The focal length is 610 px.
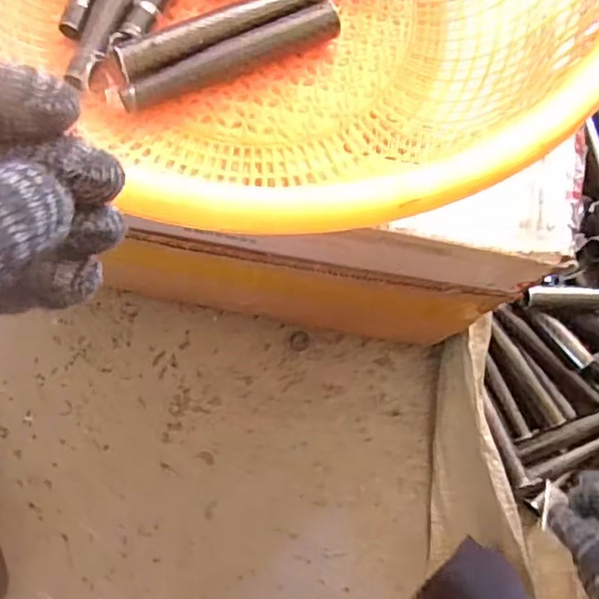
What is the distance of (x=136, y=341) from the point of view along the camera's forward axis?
651 millimetres

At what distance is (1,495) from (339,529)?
0.346 meters

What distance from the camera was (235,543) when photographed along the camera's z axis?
61.2 cm

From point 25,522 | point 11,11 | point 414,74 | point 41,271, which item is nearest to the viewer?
point 41,271

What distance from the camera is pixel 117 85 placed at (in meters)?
0.374

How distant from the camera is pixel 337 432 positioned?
2.123 ft

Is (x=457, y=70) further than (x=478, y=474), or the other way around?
(x=478, y=474)

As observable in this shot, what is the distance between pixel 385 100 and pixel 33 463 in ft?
1.607

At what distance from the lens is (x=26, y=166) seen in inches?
5.26

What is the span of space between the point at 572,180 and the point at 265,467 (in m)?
0.400

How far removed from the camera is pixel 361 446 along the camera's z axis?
0.645 m

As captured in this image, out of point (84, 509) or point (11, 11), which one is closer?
point (11, 11)

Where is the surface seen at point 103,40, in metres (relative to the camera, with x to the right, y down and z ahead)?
(-0.124, -0.163, 0.372)

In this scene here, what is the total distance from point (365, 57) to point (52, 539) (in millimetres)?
532

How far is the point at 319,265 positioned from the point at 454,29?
7.44 inches

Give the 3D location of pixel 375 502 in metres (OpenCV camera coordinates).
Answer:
(0.077, 0.210, 0.639)

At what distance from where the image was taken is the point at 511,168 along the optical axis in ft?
0.876

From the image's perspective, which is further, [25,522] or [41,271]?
[25,522]

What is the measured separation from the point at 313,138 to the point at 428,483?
40.3 cm

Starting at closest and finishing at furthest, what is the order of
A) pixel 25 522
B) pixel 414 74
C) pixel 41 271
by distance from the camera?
pixel 41 271, pixel 414 74, pixel 25 522

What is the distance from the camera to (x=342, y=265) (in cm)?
45.6

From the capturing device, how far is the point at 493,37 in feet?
1.324

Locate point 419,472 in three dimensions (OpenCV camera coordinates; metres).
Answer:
(0.123, 0.178, 0.642)
